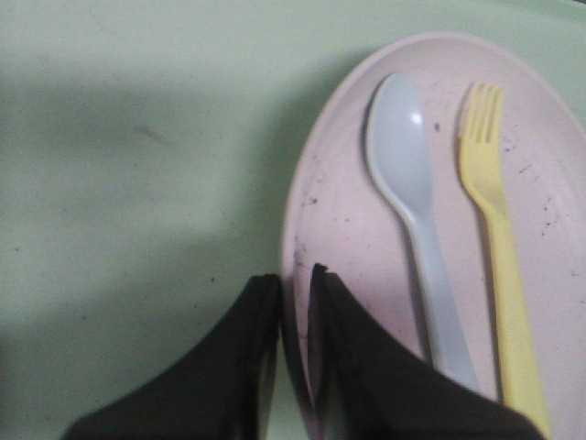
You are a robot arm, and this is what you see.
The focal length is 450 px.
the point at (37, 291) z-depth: 131 mm
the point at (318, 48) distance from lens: 191 mm
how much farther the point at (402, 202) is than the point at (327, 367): 84 mm
